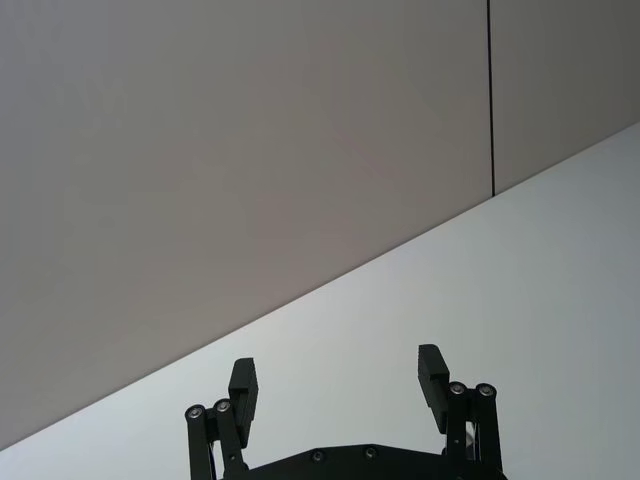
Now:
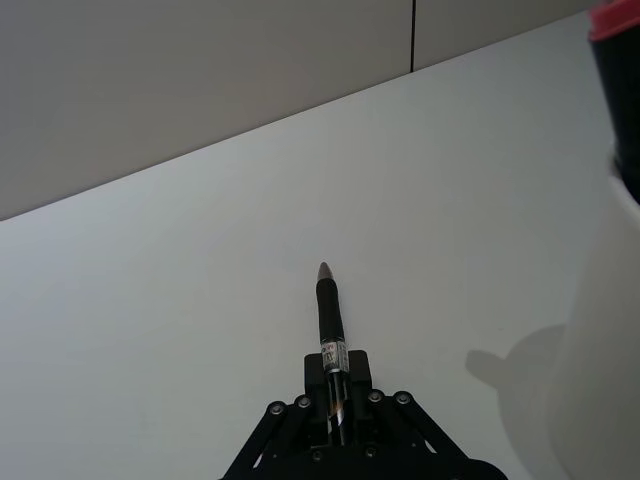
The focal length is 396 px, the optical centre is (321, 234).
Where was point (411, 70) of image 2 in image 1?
[493, 194]
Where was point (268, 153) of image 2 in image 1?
[382, 299]
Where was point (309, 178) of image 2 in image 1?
[427, 326]
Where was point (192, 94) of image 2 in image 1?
[312, 251]
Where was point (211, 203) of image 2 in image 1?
[342, 355]
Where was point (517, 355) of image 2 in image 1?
out of view
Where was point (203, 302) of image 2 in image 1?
hidden
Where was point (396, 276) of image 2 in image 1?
[541, 439]
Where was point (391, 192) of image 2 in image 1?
[511, 340]
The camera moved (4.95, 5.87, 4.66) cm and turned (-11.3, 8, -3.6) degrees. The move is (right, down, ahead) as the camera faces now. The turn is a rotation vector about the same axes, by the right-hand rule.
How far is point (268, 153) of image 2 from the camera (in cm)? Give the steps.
Match in image 1: (382, 299)
Lens distortion: small
Without the rotation = (382, 299) rotated by (11.3, -8, 3.6) degrees = (324, 222)
Parallax in y = 222 - 153 = 69 px
Pixels from centre = 222 - 234 = -12 px
Depth = (focal length * move down - pixels from centre * move ahead) / parallax = (396 * 5.87 - (-12) * 4.66) / 69 = (2324.52 - (-55.92)) / 69 = 2380.44 / 69 = 34.5 cm
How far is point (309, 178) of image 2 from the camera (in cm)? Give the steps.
Match in image 1: (427, 326)
Lens distortion: small
Without the rotation = (427, 326) rotated by (11.3, -8, 3.6) degrees = (364, 249)
Parallax in y = 249 - 178 = 71 px
Pixels from centre = 249 - 234 = 15 px
Depth = (focal length * move down - pixels from centre * move ahead) / parallax = (396 * 5.87 - 15 * 4.66) / 71 = (2324.52 - 69.9) / 71 = 2254.62 / 71 = 31.8 cm
